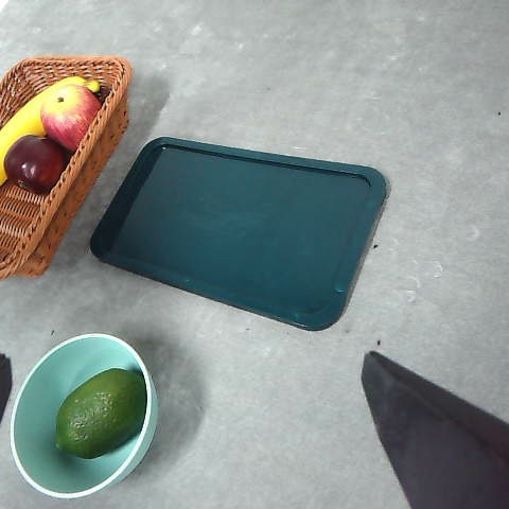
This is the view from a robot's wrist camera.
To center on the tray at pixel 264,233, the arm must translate right.
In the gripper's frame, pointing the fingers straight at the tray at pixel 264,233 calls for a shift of 7 cm right and 7 cm down.
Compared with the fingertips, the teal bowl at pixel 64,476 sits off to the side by 9 cm left.
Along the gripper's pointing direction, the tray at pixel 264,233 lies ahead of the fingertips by 32 cm.
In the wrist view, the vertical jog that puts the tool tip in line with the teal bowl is 22 cm down.
